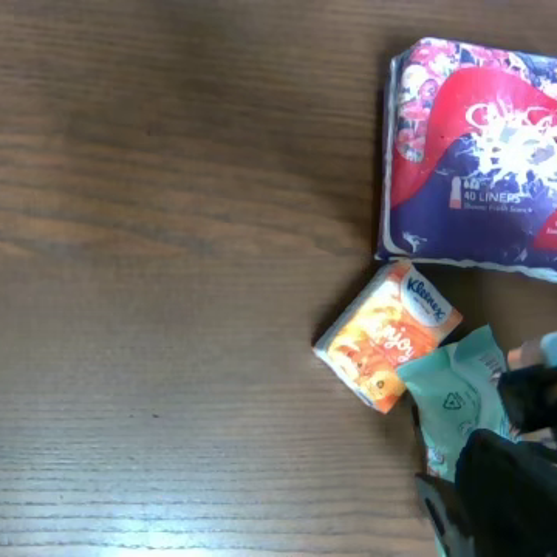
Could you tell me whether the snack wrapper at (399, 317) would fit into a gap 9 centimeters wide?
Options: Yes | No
Yes

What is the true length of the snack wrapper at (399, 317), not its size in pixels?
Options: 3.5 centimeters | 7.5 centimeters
7.5 centimeters

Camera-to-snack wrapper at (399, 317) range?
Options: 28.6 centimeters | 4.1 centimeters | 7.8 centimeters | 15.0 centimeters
28.6 centimeters

